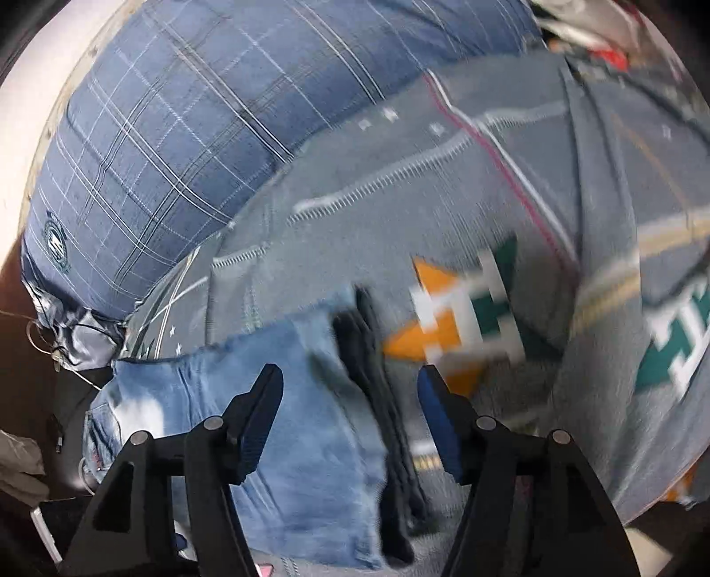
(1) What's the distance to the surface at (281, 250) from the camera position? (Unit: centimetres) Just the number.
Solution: 25.1
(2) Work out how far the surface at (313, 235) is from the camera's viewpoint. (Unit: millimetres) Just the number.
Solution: 234
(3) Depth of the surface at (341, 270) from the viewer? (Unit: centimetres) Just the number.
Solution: 20.5
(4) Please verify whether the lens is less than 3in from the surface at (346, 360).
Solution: no
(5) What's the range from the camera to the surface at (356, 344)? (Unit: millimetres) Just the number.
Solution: 173
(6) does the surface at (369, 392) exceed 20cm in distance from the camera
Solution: no
